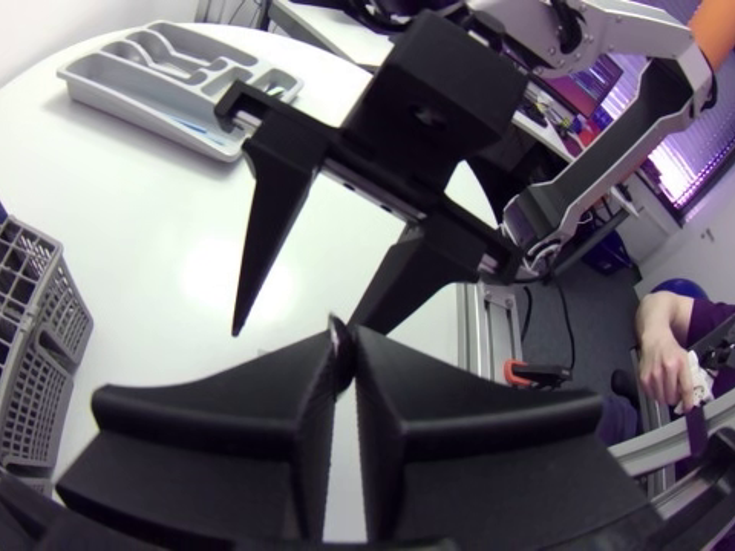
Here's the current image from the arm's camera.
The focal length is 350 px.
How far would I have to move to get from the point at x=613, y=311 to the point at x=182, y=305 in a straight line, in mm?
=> 2792 mm
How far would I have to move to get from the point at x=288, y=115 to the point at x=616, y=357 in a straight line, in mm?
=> 2529 mm
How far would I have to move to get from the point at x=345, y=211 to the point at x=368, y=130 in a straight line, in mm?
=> 338 mm
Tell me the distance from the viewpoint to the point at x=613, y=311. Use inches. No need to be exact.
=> 85 in
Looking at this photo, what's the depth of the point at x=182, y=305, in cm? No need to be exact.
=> 30 cm
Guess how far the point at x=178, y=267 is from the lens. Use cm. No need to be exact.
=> 32 cm
